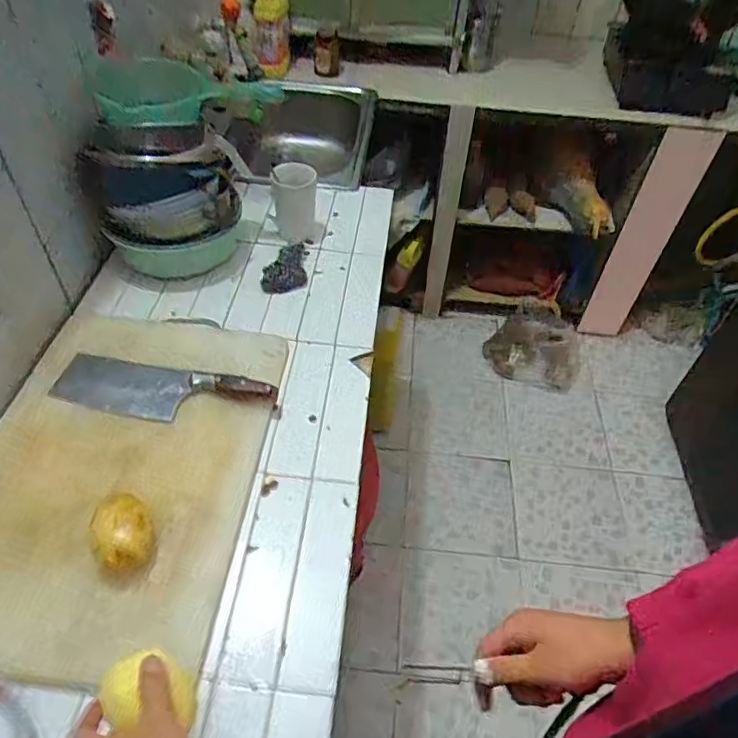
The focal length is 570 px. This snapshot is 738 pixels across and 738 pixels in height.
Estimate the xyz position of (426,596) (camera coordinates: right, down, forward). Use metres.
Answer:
(0.139, 0.552, 1.383)

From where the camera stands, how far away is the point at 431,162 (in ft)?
5.153

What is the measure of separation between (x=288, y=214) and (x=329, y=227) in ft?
0.269

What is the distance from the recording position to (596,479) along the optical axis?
1.586 m

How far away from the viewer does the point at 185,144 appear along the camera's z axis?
850 millimetres

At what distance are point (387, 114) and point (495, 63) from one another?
14.61 inches

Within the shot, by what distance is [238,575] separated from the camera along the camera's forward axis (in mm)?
645

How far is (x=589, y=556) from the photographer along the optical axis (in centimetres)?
145.4

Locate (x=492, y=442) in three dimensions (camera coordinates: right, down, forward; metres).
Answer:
(0.361, 0.215, 1.665)

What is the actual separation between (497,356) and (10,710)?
1.463 m

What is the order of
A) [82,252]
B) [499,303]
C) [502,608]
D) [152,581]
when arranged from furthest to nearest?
[499,303] > [502,608] > [82,252] > [152,581]

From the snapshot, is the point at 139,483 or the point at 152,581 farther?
the point at 139,483

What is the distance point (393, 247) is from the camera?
1.790 meters

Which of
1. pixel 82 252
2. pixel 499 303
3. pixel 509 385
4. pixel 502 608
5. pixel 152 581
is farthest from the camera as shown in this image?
pixel 499 303

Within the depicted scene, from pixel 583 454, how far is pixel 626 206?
2.510 feet

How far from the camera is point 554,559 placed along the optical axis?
1.450m

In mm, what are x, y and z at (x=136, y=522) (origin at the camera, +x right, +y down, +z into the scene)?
(-248, 164, 608)

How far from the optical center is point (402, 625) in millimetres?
1332

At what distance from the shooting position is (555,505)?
5.068 ft

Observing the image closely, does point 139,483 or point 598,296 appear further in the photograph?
point 598,296

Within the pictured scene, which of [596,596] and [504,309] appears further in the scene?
[504,309]

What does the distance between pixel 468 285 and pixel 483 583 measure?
0.958 metres

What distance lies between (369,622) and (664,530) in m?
0.799
